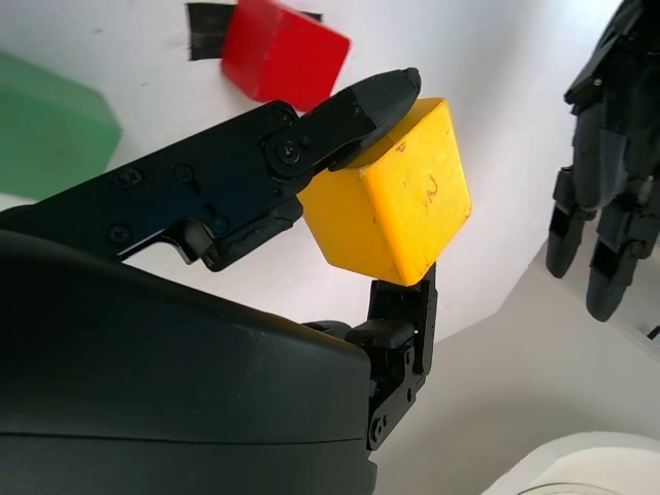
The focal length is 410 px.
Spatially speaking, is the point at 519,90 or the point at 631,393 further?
the point at 631,393

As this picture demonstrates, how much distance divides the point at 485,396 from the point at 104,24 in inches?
38.30

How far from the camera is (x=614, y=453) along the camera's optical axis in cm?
88.6

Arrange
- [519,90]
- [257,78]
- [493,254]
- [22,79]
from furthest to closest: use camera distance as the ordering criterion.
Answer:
[493,254], [519,90], [257,78], [22,79]

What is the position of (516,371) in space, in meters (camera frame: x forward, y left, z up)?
(0.974, -0.429, -0.298)

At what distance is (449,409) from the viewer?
902 millimetres

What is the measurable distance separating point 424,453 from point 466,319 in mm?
296

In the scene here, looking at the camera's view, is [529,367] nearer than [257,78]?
No

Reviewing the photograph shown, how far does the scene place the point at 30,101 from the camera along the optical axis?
16.2 cm

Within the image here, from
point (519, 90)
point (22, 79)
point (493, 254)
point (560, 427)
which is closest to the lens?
point (22, 79)

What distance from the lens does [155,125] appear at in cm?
24.2

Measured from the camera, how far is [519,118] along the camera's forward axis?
45.5 cm

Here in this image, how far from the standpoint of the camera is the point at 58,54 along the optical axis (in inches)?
7.66

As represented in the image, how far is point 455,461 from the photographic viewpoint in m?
0.852

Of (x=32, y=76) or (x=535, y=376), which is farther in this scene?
(x=535, y=376)

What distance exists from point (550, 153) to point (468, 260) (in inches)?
7.70

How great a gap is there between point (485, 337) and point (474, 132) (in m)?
0.706

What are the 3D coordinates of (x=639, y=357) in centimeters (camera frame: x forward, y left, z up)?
(107.6, -80.8, -29.1)

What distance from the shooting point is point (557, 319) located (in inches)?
42.55

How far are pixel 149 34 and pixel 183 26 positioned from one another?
0.018m

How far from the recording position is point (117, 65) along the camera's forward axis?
21.1 cm

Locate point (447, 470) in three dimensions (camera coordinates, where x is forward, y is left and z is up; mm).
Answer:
(840, -226, -463)
